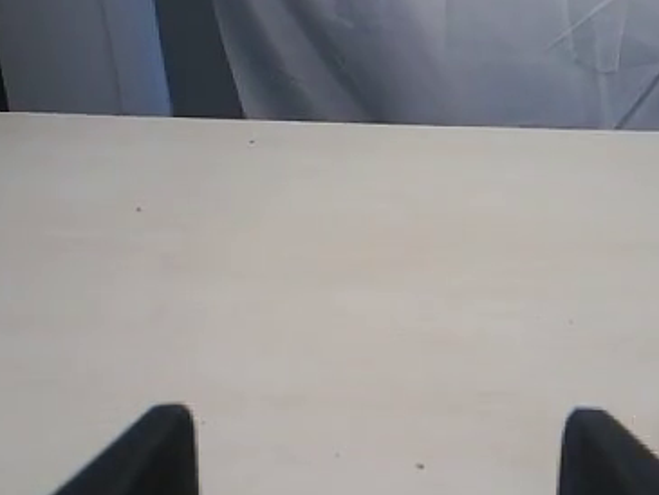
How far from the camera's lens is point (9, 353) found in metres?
0.444

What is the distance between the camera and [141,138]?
2.208ft

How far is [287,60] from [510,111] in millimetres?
219

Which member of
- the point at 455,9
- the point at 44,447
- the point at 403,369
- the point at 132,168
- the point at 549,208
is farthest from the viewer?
the point at 455,9

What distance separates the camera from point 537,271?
491 mm

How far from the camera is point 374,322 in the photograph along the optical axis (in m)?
0.454

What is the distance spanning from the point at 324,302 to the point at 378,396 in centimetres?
8.2

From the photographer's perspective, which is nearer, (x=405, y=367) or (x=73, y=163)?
(x=405, y=367)

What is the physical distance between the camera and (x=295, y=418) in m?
0.394

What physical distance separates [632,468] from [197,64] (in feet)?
2.802

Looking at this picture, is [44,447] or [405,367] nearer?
[44,447]

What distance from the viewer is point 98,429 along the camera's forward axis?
394 mm

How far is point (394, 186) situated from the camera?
588 millimetres

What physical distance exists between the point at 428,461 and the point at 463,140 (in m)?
0.335

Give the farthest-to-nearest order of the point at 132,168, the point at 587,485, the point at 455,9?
the point at 455,9
the point at 132,168
the point at 587,485

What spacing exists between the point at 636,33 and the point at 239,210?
0.411 meters

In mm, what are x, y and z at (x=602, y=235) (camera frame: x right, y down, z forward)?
(163, -7, 524)

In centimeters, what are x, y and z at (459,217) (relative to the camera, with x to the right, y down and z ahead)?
(8.1, -1.9, 54.7)

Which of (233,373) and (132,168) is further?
(132,168)

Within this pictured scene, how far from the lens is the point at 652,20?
753 mm

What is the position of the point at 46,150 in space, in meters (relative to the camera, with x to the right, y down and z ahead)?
(-0.205, -0.070, 0.658)

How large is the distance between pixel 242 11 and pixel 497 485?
610mm

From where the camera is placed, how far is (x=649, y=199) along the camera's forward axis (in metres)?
0.561
